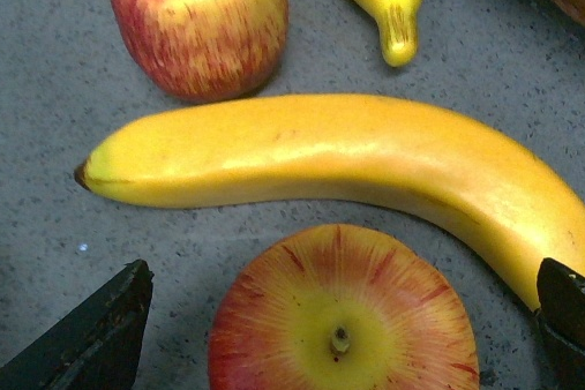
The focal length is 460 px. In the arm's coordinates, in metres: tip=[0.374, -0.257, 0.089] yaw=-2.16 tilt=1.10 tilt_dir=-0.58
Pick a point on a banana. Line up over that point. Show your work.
Banana: pixel (417, 158)
Spot straight below the gripper: (334, 273)
Error right in the picture ≈ 0.031 m
Error up in the picture ≈ 0.049 m
Picture right, in the arm's axes = (cos(yaw), sin(yaw)) = (cos(-2.16), sin(-2.16)) = (-0.556, -0.831)
Picture up, in the arm's axes = (-sin(yaw), cos(yaw)) = (0.831, -0.556)
Move = error right · picture right + error up · picture up = 0.031 · (-0.556, -0.831) + 0.049 · (0.831, -0.556) = (0.023, -0.053) m
New position = tip + move = (0.374, -0.257) + (0.023, -0.053) = (0.397, -0.310) m
Distance to move = √(0.023² + (-0.053)²) = 0.058 m
Lined up already (within 0.02 m)? 0.058 ≥ 0.02, so no
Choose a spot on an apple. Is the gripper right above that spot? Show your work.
Apple: pixel (343, 339)
Spot straight below the gripper: (334, 273)
Error right in the picture ≈ 0.002 m
Error up in the picture ≈ -0.013 m
Picture right, in the arm's axes = (cos(yaw), sin(yaw)) = (cos(-2.16), sin(-2.16)) = (-0.556, -0.831)
Picture up, in the arm's axes = (-sin(yaw), cos(yaw)) = (0.831, -0.556)
Move = error right · picture right + error up · picture up = 0.002 · (-0.556, -0.831) + (-0.013) · (0.831, -0.556) = (-0.012, 0.006) m
New position = tip + move = (0.374, -0.257) + (-0.012, 0.006) = (0.362, -0.251) m
Distance to move = √((-0.012)² + 0.006²) = 0.013 m
Lined up (within 0.02 m)? 0.013 < 0.02, so yes
